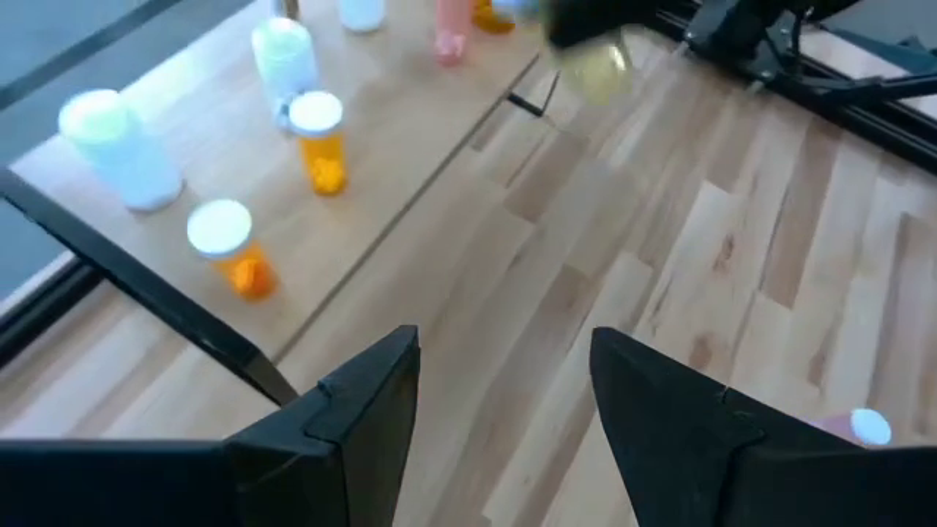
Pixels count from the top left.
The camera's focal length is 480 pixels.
end effector lateral offset to the white bottle located at (112,139) (mm; use signs: + is right):
-188
jaw alignment to the white cap located at (220,220) (mm; count right and up as positive):
(-122, 3)
wrist image vertical delta from the gripper's centerline to the white bottle located at (112,139) (mm; use signs: + is up):
36
